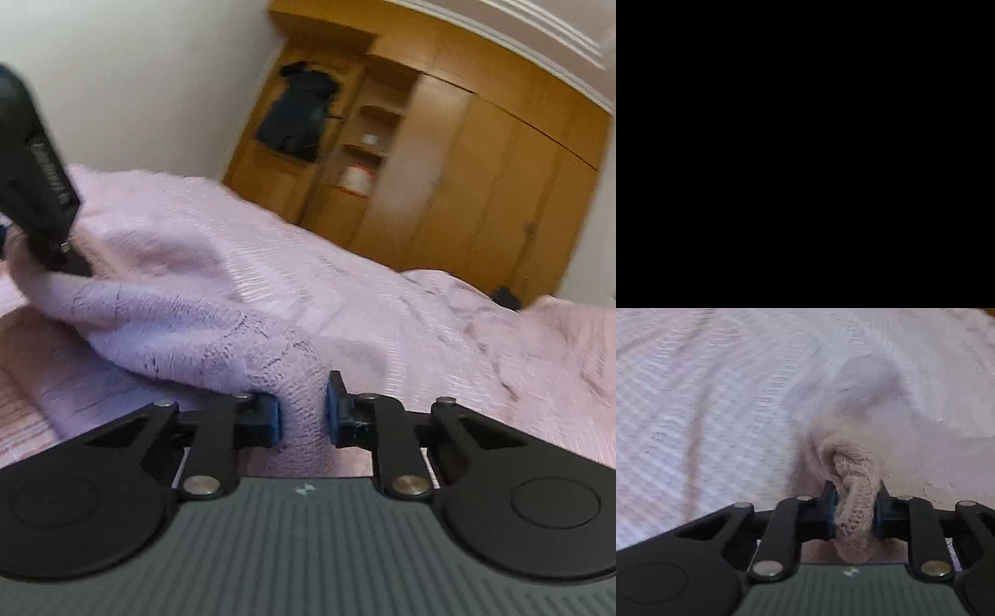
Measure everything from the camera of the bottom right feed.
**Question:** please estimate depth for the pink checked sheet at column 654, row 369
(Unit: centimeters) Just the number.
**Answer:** 23.5

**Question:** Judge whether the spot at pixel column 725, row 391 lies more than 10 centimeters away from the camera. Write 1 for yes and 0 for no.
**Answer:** 1

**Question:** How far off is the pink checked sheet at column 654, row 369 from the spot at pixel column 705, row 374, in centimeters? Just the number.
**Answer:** 5.2

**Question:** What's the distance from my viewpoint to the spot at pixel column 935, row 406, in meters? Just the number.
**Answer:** 0.381

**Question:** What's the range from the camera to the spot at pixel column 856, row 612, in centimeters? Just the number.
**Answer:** 5.5

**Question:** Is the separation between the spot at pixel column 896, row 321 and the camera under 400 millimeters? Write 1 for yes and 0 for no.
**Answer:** 0

